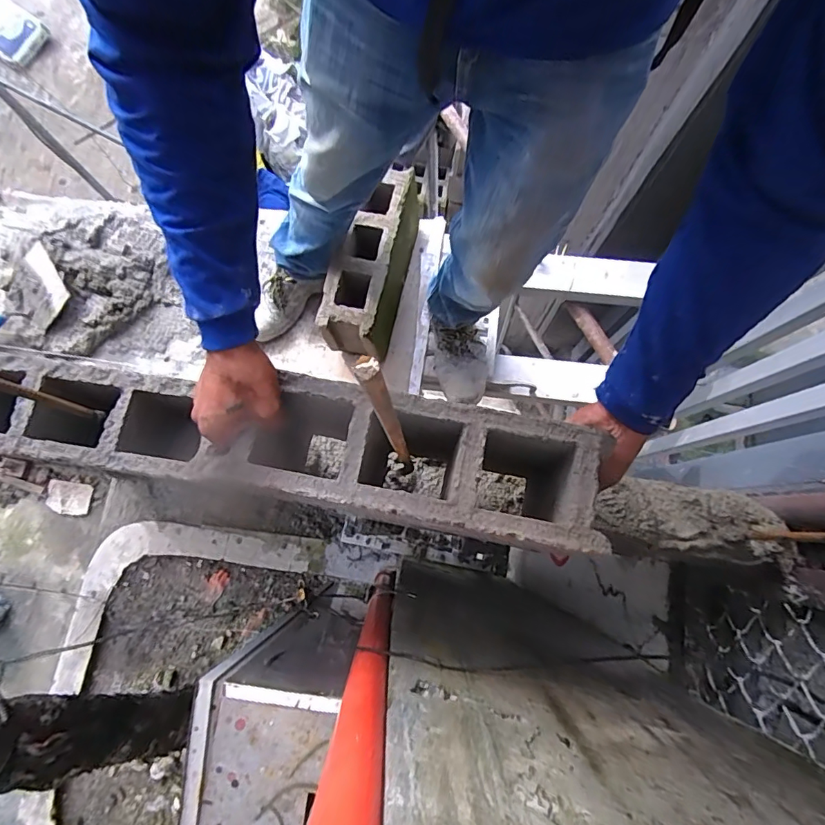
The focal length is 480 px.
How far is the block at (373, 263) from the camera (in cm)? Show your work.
Edge pixels: (392, 170), (345, 352)
Actual size ≈ 42.2 cm
Apparent size = √((392 − 345)² + (352 − 170)²) = 188 px
Distance from the camera = focal length × actual size ÷ apparent size = 480 × 42.2 ÷ 188 = 107.7 cm
